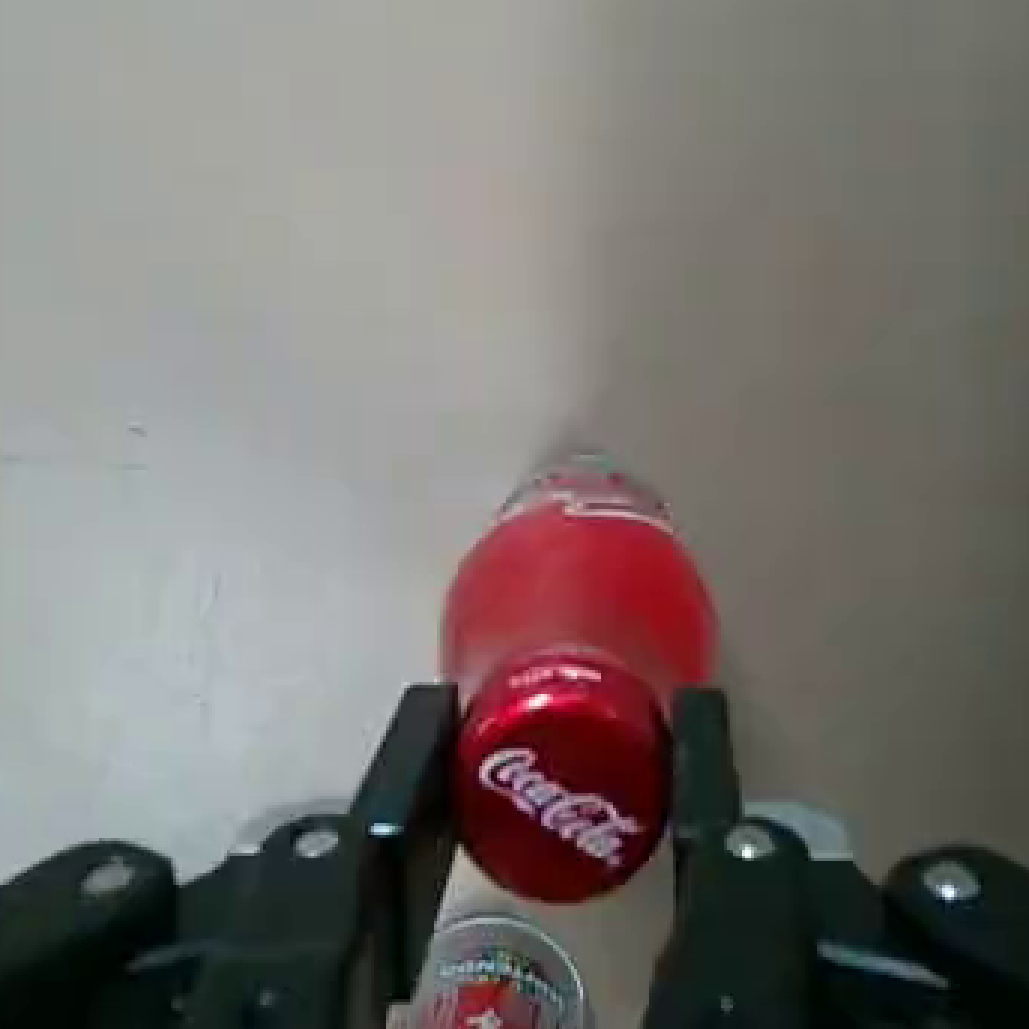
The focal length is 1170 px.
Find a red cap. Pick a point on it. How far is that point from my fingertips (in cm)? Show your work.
Where the fingertips would meet: at (569, 752), depth ≈ 15.6 cm
Red cap: at (560, 776), depth ≈ 14.0 cm
Forward = object depth - fingertip depth = 14.0 - 15.6 = -1.6 cm
Right of the fingertips ≈ 0.0 cm
Down from the fingertips ≈ -0.2 cm
Total distance = sqrt(forward^2 + right^2 + down^2) = sqrt((-1.6)^2 + 0.0^2 + (-0.2)^2) = 1.6 cm
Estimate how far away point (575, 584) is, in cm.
17.0
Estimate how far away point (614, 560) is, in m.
0.178
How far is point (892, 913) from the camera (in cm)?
10.4
